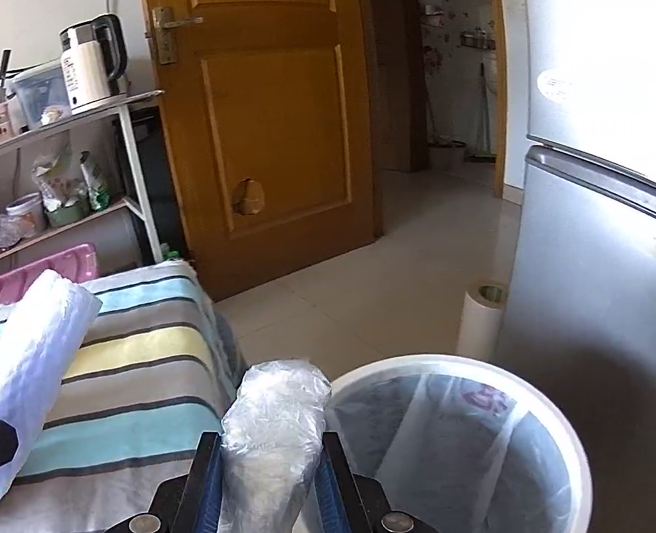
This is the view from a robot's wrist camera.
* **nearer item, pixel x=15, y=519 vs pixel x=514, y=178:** Pixel x=15, y=519.
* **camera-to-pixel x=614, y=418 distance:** 478 millimeters.
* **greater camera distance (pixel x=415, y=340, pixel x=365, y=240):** Pixel x=365, y=240.
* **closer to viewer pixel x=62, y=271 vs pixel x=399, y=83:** Pixel x=62, y=271.
